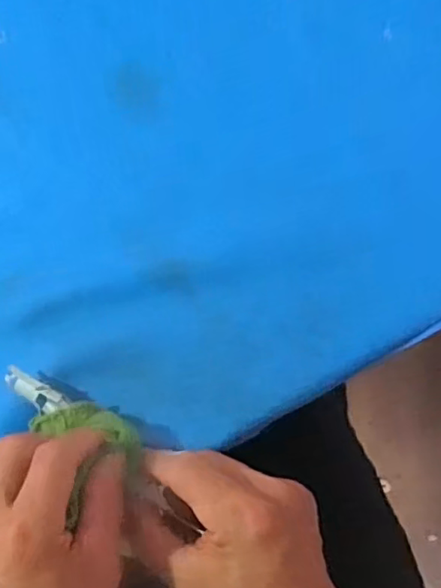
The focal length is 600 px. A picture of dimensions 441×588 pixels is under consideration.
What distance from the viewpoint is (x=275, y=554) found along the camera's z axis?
28.4 centimetres

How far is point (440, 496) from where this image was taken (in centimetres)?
91.8

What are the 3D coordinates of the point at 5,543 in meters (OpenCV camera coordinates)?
(-0.094, 0.108, 0.239)

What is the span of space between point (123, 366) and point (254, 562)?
0.14 meters

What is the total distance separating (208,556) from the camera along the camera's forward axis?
0.952 feet

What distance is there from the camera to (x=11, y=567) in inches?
9.42

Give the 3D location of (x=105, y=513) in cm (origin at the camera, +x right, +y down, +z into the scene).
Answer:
(-5.8, 11.2, 29.0)

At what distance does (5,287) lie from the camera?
37.3 cm

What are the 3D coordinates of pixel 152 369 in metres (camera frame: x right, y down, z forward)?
(-0.042, 0.046, 0.366)

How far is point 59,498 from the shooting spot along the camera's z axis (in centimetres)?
26.2

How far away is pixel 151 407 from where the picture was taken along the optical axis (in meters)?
0.36

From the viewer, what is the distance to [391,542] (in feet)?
1.62

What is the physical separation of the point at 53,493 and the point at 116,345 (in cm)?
12.4

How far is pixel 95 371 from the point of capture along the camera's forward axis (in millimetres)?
362
